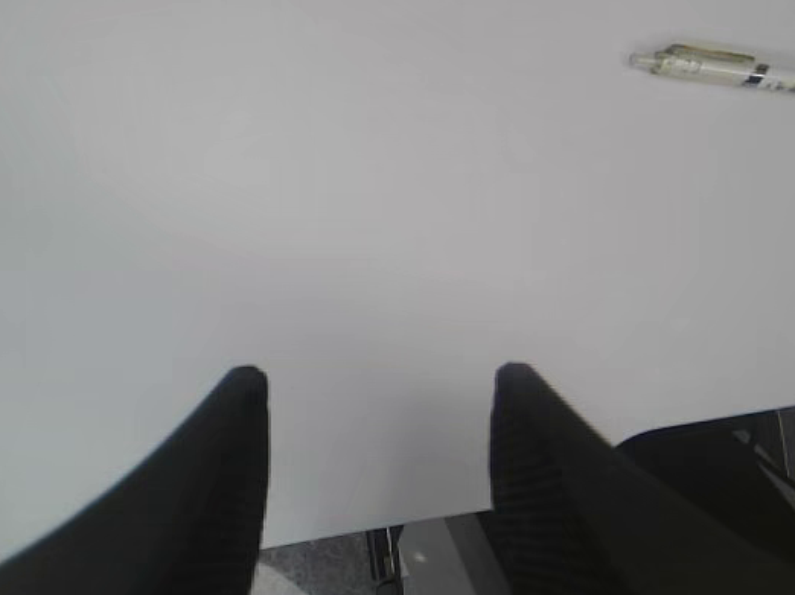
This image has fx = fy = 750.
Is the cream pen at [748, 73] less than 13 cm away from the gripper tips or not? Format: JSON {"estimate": false}
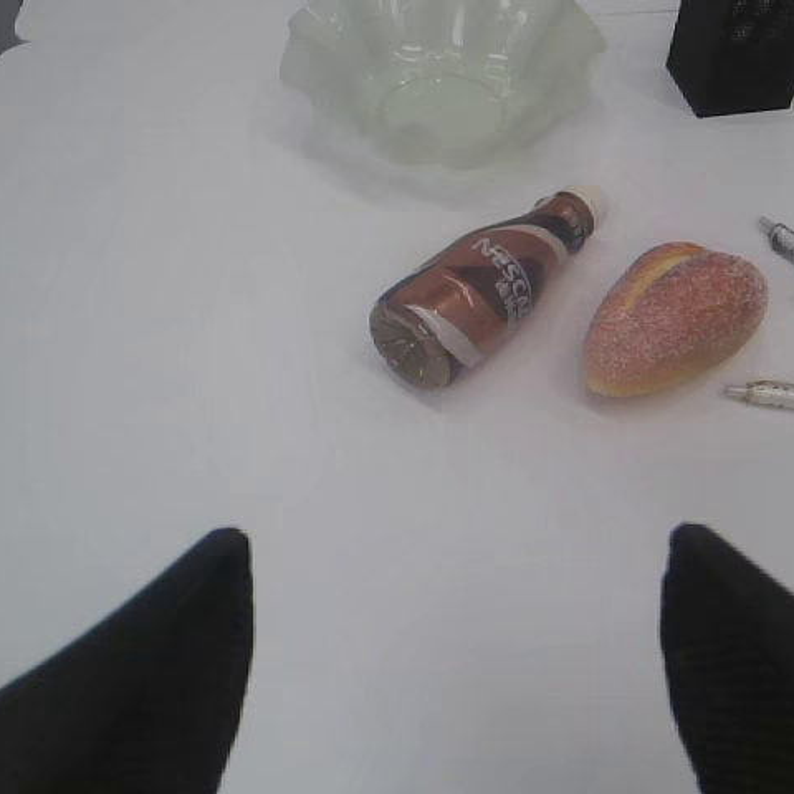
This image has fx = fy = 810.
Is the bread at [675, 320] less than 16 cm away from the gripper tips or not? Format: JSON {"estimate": false}
